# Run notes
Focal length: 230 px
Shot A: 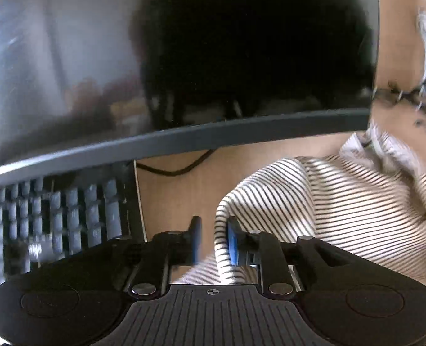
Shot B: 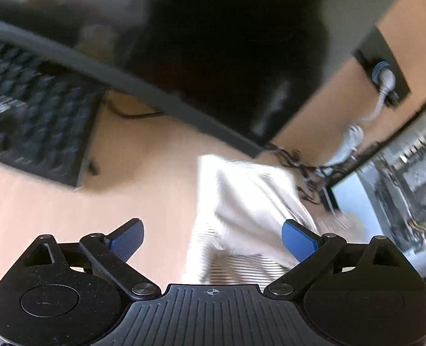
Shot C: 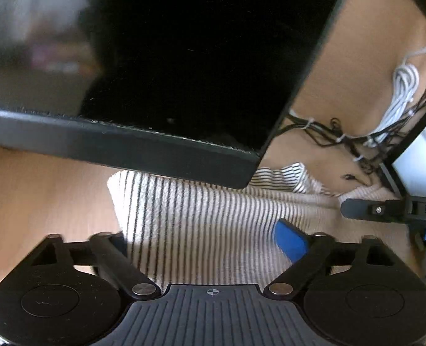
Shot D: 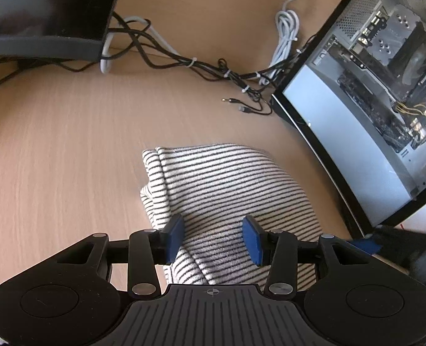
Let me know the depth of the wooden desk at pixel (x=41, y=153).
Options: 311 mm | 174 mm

174 mm

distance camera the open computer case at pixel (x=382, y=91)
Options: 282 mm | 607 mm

282 mm

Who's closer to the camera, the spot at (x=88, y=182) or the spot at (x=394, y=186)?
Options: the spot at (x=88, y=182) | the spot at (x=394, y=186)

the spot at (x=88, y=182)

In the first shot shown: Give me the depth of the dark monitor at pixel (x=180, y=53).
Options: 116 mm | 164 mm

116 mm

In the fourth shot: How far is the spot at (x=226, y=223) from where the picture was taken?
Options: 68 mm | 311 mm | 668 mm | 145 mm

145 mm

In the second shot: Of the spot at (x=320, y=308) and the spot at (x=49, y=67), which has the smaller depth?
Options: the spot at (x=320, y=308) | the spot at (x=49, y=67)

the spot at (x=320, y=308)

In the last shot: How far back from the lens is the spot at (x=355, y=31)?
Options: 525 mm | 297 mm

297 mm

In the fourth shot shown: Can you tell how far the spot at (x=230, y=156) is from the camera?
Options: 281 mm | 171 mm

171 mm

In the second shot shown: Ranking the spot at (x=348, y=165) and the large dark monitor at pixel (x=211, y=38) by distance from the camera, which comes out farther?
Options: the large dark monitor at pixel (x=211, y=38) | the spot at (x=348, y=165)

the spot at (x=348, y=165)

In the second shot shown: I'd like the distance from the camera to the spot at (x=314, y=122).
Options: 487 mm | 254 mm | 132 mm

487 mm

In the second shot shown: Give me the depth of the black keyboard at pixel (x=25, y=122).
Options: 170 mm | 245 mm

170 mm

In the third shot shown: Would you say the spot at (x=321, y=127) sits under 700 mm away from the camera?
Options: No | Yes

Yes

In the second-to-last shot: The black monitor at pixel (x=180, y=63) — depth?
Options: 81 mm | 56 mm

56 mm

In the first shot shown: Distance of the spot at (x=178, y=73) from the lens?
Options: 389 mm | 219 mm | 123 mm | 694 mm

123 mm

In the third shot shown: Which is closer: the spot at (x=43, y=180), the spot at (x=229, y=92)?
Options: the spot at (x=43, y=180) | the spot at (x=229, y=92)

the spot at (x=229, y=92)

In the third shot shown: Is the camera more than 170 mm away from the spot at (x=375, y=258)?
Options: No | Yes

No

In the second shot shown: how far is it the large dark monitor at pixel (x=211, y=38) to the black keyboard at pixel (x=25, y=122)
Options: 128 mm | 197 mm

197 mm

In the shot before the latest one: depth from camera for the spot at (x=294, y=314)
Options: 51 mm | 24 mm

51 mm

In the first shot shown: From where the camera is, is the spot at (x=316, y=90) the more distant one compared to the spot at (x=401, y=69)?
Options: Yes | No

No

